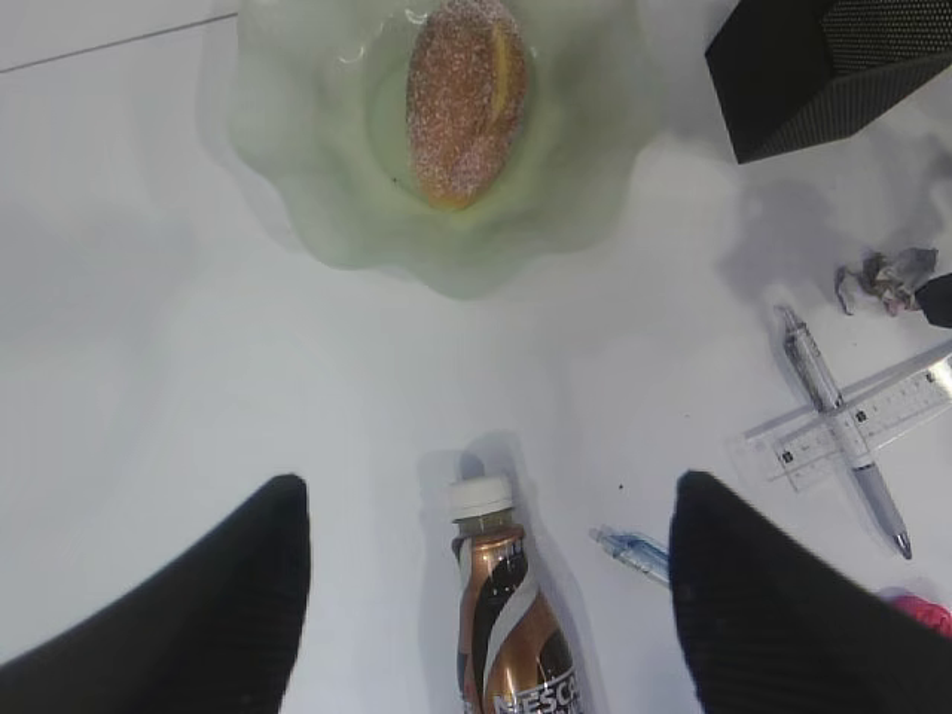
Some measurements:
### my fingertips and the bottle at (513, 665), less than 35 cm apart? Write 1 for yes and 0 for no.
1

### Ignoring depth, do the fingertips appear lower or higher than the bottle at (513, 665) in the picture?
higher

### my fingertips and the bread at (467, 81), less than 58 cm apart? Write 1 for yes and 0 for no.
1

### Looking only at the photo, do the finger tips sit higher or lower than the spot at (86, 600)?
higher

